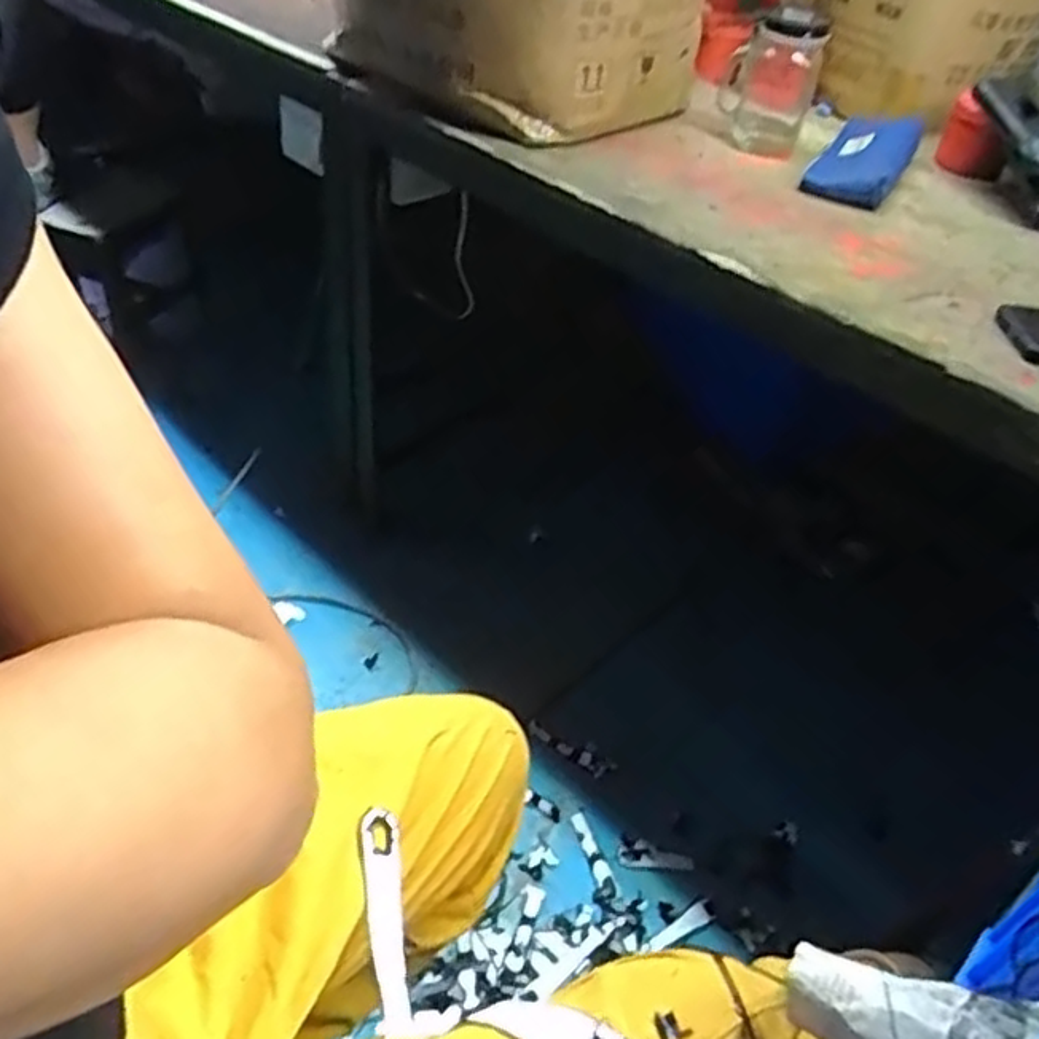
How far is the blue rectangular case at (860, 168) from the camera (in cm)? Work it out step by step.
Edge pixels: (798, 188), (922, 122)
Real size ≈ 15.5 cm
Apparent size = √((922 − 798)² + (188 − 122)²) = 140 px
Focal length ≈ 880 px
Depth = focal length × real size ÷ apparent size = 880 × 15.5 ÷ 140 = 97.4 cm
